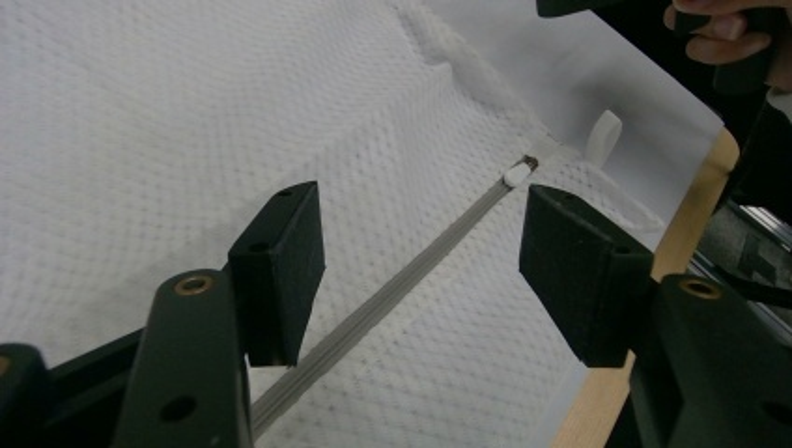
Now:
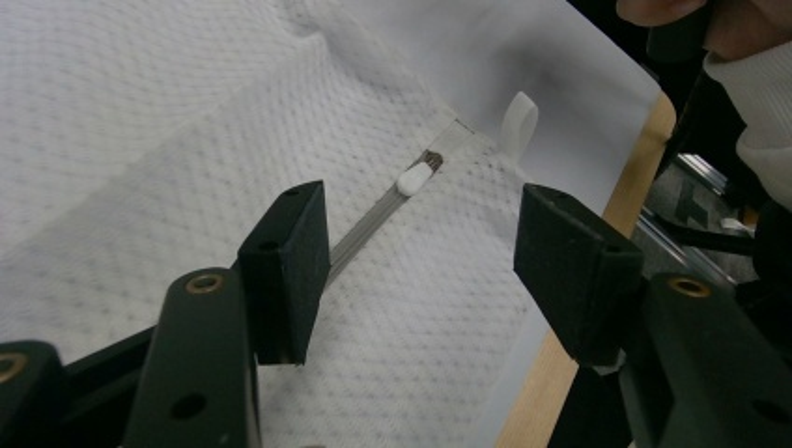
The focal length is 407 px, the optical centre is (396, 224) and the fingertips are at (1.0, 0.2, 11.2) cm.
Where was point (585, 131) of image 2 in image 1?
[654, 154]
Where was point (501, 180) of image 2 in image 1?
[587, 181]
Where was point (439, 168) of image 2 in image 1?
[536, 169]
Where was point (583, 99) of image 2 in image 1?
[652, 129]
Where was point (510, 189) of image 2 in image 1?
[594, 189]
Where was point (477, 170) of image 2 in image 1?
[567, 171]
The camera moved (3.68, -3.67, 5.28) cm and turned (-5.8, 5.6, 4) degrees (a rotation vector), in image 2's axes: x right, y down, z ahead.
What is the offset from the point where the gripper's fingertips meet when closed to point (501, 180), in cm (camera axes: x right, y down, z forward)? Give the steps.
In image 1: (587, 181)
Lens distortion: small
Corrected for the turn = (587, 181) rotated by (5.8, -5.6, -4) degrees = (538, 130)
Parallax in y = 130 - 180 = -50 px
Pixels from centre = 130 - 224 = -94 px
Depth = (focal length * move down - pixels from centre * move ahead) / parallax = (407 * (-3.67) - (-94) * 5.28) / (-50) = (-1493.69 - (-496.32)) / (-50) = -997.37 / (-50) = 19.9 cm
Right of the camera = (x - centre x) * depth / focal length = (501 - 396) * 19.9 / 407 = 5.1 cm
Down from the camera = (y - centre y) * depth / focal length = (180 - 224) * 19.9 / 407 = -2.2 cm
Offset = (right, down, depth) - fingertips = (5.1, -2.2, 19.9) - (1.0, 0.2, 11.2) = (4.1, -2.4, 8.7) cm
Between the fingers? no
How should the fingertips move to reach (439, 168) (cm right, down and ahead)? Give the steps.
In image 1: (536, 169)
Lens distortion: small
Corrected for the turn = (536, 169) rotated by (5.8, -5.6, -4) degrees = (490, 120)
Parallax in x = 490 - 439 = 51 px
Pixels from centre = 490 - 396 = 94 px
Depth = (focal length * move right - pixels from centre * move ahead) / parallax = (407 * 3.68 - 94 * 5.28) / 51 = (1497.76 - 496.32) / 51 = 1001.44 / 51 = 19.6 cm
Right of the camera = (x - centre x) * depth / focal length = (439 - 396) * 19.6 / 407 = 2.1 cm
Down from the camera = (y - centre y) * depth / focal length = (168 - 224) * 19.6 / 407 = -2.7 cm
Offset = (right, down, depth) - fingertips = (2.1, -2.7, 19.6) - (1.0, 0.2, 11.2) = (1.1, -2.9, 8.4) cm
Between the fingers? no
